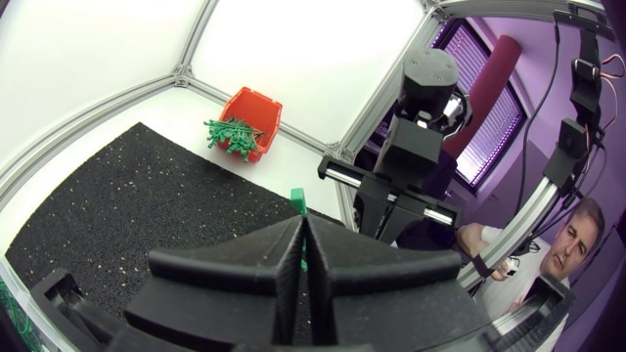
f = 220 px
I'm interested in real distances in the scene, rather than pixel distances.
Please estimate how far the point at 407,75 lies from the point at 339,152. No need to be exact. Answer: approx 676 mm
From where this photo was taken, how far away is the point at 367,162? No need to be exact. Answer: It's roughly 1247 mm from the lens.
Camera-to-point at 339,152 range? No need to be exact. Answer: 854 mm, roughly.
Who is nearer to the camera, the point at 353,179 or the point at 407,75? Answer: Closer: the point at 407,75
Tell me how far into the scene the point at 361,193 sits, measured from the camera. No need to be exact. Answer: Roughly 198 mm.
Distance from camera to the point at 375,27: does it exceed 2000 mm? (Y/N) Answer: N.
Tell me the distance between the camera and the point at 370,141. No need to be exact. Answer: Maybe 1586 mm.
